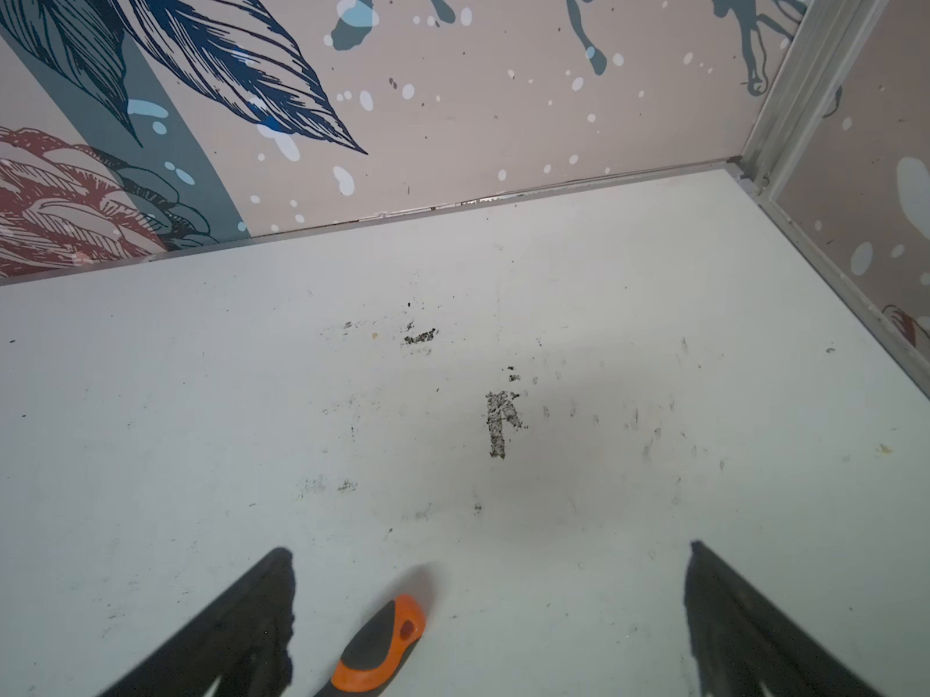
Q1. Could you work out how far sideways the hand must move to line up with the orange-and-black screwdriver in cm? Round it.
A1. left: 5

Q2. How far is the orange-and-black screwdriver displaced vertically from the end effector's aim, in the end effector frame in cm? Round it.
A2. down: 11

Q3. How deep is the orange-and-black screwdriver relative to the fingertips, in the gripper's pointing direction in cm? Round it.
A3. 4

